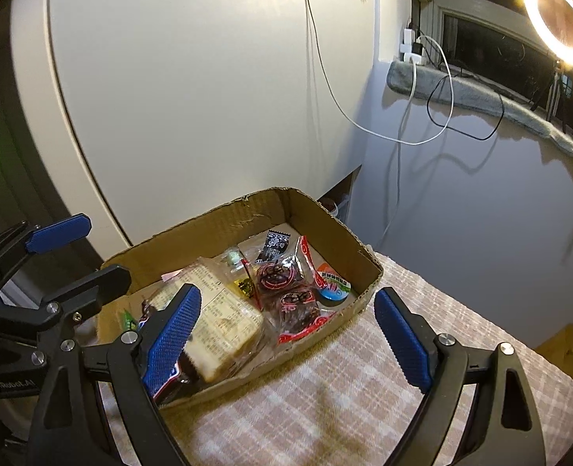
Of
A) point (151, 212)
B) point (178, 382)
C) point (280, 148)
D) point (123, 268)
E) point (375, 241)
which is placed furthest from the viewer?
point (375, 241)

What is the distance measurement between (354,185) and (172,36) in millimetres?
690

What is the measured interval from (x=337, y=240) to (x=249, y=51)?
0.262 m

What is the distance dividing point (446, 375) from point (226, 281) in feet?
0.674

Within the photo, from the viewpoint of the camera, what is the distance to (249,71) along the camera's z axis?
0.266 m

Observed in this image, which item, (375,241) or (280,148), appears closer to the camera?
(280,148)

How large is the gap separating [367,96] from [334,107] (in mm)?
164

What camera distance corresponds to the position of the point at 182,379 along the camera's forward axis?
151 mm

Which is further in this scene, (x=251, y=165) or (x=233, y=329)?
(x=251, y=165)

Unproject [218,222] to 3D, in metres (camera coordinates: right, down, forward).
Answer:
(-0.081, -0.012, 0.278)

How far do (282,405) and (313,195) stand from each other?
45.9cm

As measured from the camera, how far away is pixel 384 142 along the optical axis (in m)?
0.606

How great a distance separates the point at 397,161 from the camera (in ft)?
1.998

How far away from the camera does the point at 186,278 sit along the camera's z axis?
22.7 cm

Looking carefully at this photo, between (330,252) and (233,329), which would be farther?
(330,252)

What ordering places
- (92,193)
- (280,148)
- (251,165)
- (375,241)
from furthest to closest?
(375,241) → (280,148) → (251,165) → (92,193)

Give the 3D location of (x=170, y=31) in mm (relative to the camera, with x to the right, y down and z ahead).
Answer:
(-120, -206, 162)

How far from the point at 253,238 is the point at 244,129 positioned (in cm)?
15.4

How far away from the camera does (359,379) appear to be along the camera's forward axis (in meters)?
0.191

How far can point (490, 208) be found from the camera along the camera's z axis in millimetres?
459

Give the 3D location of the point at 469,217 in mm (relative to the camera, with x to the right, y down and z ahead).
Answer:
(498, -36, 523)

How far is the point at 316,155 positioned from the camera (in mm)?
485

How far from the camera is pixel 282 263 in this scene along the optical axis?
226mm
